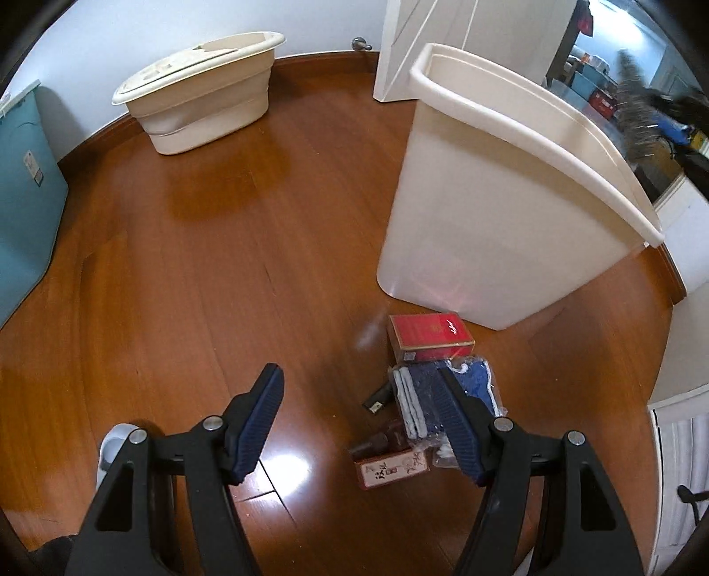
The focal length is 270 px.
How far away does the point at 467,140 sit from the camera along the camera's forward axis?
0.136m

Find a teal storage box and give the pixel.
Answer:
[22, 200]

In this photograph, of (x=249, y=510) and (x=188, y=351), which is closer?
(x=249, y=510)

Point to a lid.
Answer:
(164, 69)

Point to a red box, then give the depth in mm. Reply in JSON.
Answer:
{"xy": [430, 337], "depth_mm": 271}

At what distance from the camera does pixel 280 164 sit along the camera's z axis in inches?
16.42

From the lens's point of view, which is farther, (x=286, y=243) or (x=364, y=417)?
(x=286, y=243)

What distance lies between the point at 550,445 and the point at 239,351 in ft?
0.964

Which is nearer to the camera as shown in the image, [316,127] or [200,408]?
[200,408]

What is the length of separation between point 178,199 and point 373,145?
365mm

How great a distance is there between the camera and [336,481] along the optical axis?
23.8 cm

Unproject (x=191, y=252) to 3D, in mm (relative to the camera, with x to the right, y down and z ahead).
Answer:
(-220, -64, 332)

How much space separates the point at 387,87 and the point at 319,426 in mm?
711

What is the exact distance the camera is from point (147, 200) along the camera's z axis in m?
0.369

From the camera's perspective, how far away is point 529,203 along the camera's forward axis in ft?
0.512

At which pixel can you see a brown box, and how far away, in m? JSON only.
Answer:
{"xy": [390, 468], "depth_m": 0.210}

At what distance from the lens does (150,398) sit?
0.246 m

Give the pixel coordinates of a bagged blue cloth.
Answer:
(426,390)

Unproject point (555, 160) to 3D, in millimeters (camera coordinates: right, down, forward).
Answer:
(123, -83, 113)

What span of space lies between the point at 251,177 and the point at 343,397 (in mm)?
362

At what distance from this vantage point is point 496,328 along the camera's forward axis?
0.319 metres

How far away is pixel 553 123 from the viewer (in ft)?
0.675
